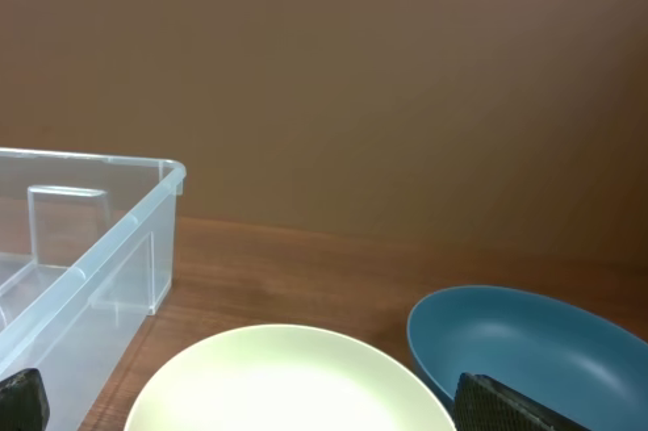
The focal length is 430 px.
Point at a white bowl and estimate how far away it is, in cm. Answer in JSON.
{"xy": [281, 398], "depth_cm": 33.1}
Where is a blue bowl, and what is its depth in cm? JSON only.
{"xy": [506, 334], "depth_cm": 40.9}
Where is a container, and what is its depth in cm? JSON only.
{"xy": [19, 237], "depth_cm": 49.9}
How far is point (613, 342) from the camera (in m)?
0.364
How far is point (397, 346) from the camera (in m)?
0.404
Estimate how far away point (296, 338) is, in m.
0.345
